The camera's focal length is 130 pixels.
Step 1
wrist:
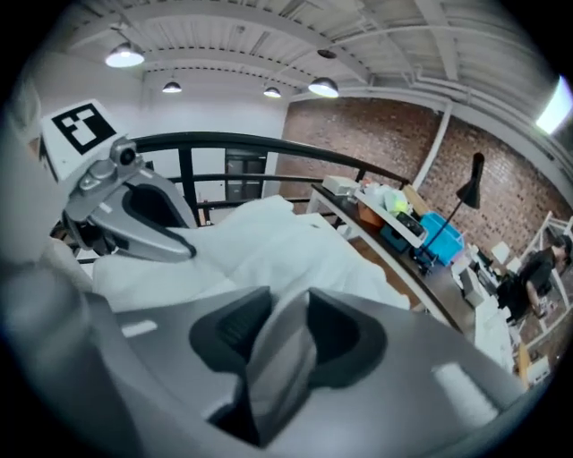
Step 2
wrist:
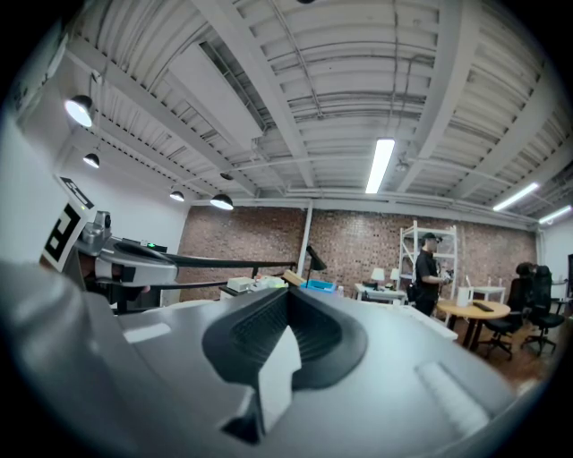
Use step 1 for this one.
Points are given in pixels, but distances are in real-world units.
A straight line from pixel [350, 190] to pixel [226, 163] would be 604 centimetres long.
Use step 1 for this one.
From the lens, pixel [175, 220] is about 12 centimetres away.
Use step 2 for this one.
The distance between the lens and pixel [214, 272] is 382 centimetres.
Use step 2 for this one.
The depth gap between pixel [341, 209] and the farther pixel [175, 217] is 179 centimetres.
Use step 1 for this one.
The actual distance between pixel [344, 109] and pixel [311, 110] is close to 145 centimetres.
